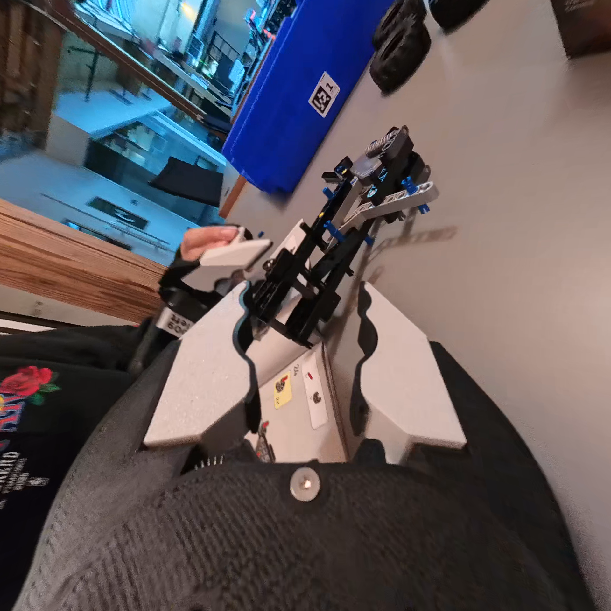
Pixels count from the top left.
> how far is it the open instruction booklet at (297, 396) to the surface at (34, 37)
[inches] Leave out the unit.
236.2
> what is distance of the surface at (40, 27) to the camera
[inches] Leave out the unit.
132.2
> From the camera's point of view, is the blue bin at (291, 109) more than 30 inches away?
No
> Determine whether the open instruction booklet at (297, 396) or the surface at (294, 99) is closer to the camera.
open instruction booklet at (297, 396)
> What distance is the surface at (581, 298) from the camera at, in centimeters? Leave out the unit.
9.7
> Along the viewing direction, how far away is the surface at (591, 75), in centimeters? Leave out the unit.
12.3
